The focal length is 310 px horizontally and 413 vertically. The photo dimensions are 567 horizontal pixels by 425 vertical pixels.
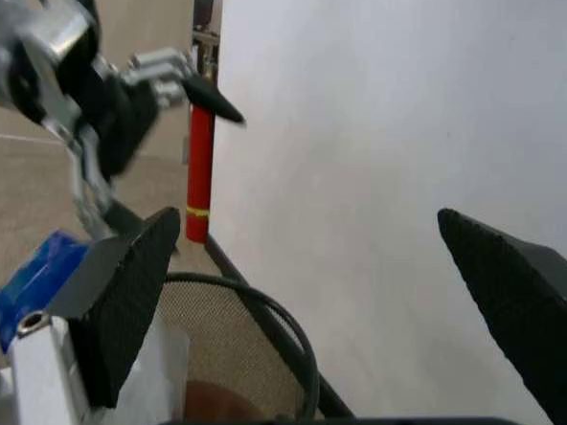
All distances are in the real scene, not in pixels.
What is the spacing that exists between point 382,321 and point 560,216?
250 millimetres

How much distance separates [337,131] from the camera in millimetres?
559

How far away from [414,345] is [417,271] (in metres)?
0.082

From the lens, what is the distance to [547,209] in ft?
1.068

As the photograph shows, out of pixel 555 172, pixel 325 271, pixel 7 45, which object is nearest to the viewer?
pixel 7 45

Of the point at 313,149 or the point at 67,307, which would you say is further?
the point at 313,149

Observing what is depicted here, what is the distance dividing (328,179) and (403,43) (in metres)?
0.212

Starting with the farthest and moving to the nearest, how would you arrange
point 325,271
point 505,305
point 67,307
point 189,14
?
point 189,14
point 325,271
point 505,305
point 67,307

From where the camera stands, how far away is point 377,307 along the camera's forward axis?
504mm

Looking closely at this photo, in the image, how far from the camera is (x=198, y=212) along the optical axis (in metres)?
1.082

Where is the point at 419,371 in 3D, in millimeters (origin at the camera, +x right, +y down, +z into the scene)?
(193, 170, 449)

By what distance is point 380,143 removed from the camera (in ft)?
1.593

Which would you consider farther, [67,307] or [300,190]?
[300,190]

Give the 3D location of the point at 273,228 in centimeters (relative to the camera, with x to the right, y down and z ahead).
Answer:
(-2.5, 2.7, 73.7)

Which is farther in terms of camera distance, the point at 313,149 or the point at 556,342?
the point at 313,149

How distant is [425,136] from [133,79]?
0.361 meters

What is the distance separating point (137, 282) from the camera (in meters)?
0.088

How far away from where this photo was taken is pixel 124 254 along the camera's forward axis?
84mm

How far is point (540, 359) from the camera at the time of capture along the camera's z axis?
8.2 centimetres

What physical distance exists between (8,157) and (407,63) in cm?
195.1

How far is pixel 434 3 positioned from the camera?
0.411 metres

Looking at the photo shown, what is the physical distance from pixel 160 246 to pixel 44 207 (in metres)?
1.412

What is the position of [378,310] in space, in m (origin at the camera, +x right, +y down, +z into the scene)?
(0.151, 0.117, 0.502)
